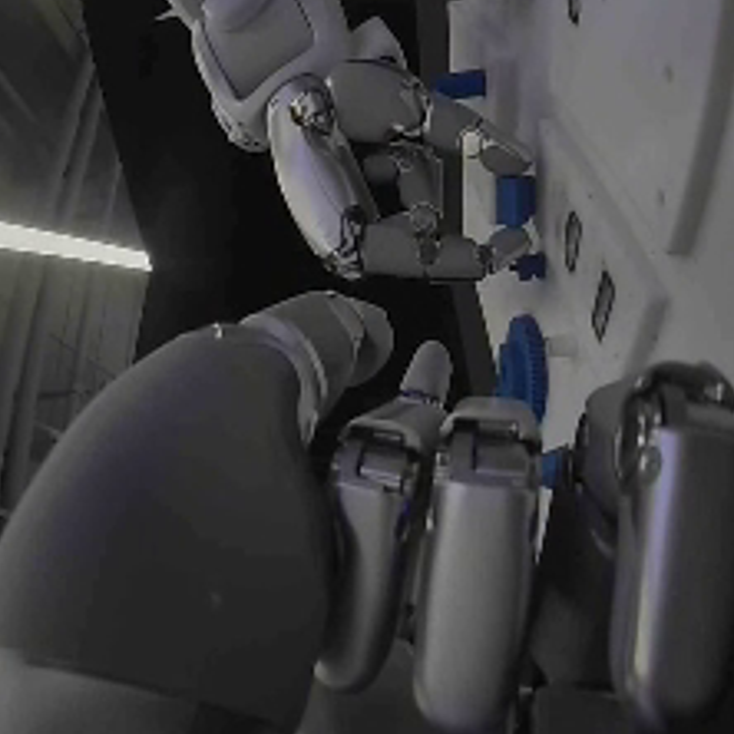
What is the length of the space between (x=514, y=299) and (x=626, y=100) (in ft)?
0.57

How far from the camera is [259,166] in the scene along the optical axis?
4.947ft

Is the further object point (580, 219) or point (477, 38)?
point (477, 38)

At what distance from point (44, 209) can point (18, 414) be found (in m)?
1.36

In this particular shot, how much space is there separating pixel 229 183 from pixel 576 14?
5.152ft

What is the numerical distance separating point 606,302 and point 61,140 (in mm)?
4068

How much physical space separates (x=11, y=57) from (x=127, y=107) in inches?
81.23

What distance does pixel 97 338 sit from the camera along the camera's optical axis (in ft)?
11.13

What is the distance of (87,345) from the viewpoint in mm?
3319

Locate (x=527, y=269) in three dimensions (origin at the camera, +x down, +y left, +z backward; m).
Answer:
(-0.040, -0.086, -0.231)

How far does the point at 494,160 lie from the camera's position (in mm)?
220

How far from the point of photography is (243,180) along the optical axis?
1527 millimetres

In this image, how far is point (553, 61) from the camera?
0.565 ft

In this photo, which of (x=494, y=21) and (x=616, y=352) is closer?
(x=616, y=352)

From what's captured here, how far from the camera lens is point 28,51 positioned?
2386 mm

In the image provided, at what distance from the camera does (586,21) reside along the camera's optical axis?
135 mm

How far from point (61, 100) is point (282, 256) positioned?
302.6cm

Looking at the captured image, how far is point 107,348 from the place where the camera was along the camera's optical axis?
3.45 meters

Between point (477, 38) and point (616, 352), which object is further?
point (477, 38)

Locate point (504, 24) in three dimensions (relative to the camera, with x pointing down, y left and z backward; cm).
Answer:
(-15.7, -8.6, -23.2)

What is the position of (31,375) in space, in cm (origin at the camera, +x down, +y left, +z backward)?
(4.9, 211.3, -231.7)
